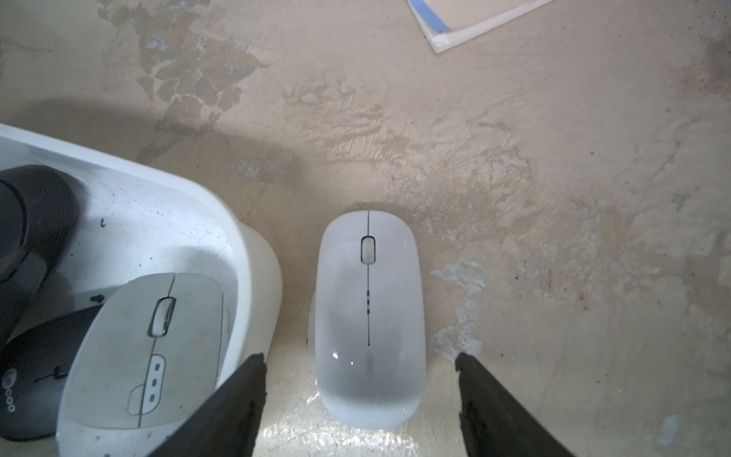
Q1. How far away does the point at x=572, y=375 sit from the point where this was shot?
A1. approximately 14.5 cm

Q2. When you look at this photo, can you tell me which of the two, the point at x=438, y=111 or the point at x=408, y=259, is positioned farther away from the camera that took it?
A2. the point at x=438, y=111

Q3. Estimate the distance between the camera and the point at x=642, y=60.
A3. approximately 17.1 cm

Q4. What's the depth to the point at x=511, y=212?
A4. approximately 16.2 cm

